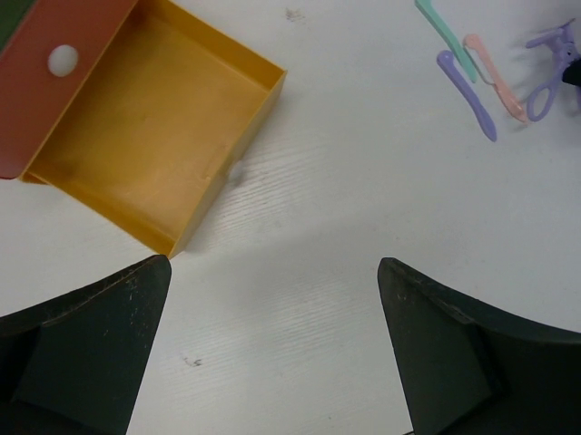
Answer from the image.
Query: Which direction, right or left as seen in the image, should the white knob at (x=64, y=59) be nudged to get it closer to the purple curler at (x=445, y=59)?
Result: right
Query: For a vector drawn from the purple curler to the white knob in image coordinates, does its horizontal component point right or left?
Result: left
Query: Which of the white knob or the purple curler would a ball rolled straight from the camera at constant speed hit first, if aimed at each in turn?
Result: the white knob
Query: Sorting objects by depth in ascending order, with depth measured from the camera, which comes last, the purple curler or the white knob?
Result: the purple curler
